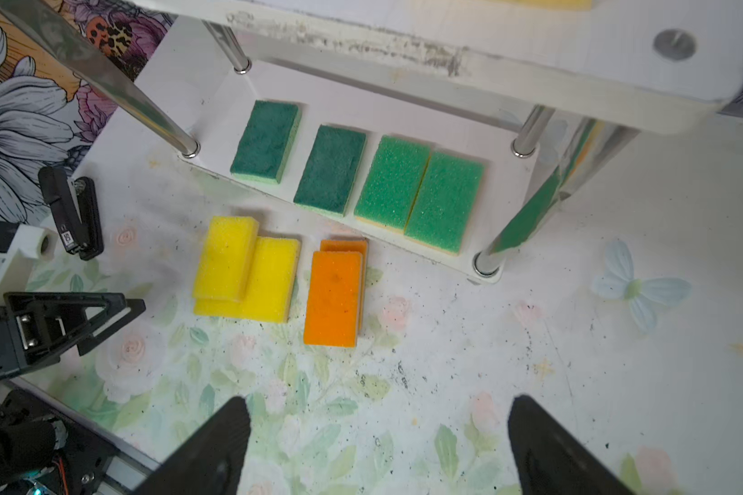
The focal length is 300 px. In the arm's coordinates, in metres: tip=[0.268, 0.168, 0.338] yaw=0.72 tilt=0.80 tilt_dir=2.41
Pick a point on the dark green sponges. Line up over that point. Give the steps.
Dark green sponges: at (267, 142)
Where the gripper would land: (408, 364)
Error right in the picture ≈ -0.185 m
Error up in the picture ≈ 0.278 m
Picture right, in the arm's axes = (cos(yaw), sin(yaw)) = (cos(0.72), sin(0.72)) = (0.752, 0.659)
Picture up, in the arm's axes = (-sin(yaw), cos(yaw)) = (-0.659, 0.752)
Move = error right × picture right + error up × picture up = -0.185 × (0.752, 0.659) + 0.278 × (-0.659, 0.752) = (-0.322, 0.087) m
New position = tip + move = (0.268, 0.168) + (-0.322, 0.087) = (-0.054, 0.255) m
Distance to move = √((-0.322)² + 0.087²) = 0.334 m
Lined up already (within 0.02 m)? 0.334 ≥ 0.02, so no
